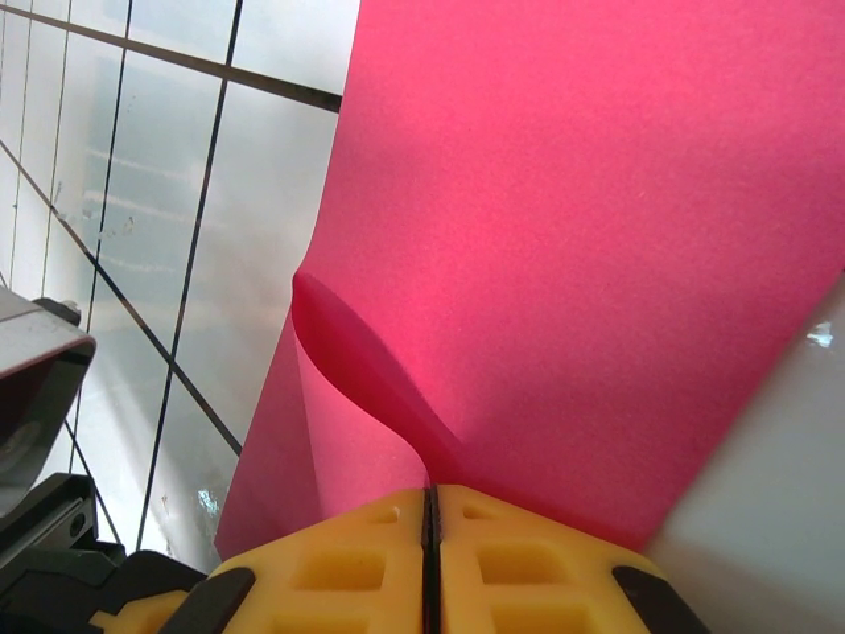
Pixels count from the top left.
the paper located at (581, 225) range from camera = 3.1 inches
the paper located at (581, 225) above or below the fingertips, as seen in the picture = above
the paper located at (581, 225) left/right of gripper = right
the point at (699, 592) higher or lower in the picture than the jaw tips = lower
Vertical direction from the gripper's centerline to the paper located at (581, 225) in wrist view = up
